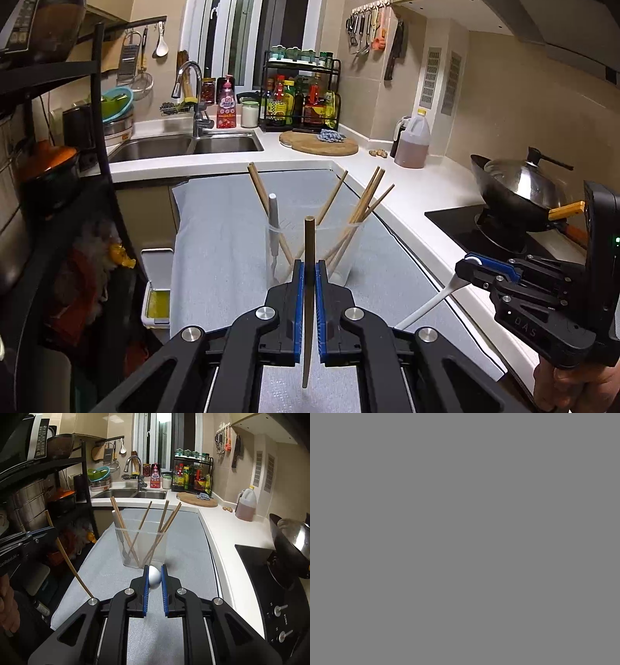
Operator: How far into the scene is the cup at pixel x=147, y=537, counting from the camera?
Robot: 30.8 cm, roughly.
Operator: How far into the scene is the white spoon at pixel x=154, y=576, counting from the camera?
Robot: 11.3 cm, roughly.
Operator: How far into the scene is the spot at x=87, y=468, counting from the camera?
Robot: 105.6 cm, roughly.
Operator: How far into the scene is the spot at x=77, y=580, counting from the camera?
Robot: 32.0 cm, roughly.
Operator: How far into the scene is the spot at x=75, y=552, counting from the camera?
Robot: 79.8 cm, roughly.
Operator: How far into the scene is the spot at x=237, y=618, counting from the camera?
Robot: 4.7 cm, roughly.
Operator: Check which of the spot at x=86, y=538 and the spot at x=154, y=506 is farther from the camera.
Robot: The spot at x=86, y=538 is deeper.
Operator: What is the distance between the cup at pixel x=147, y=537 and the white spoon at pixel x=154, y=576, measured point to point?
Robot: Somewhere around 20.1 cm.
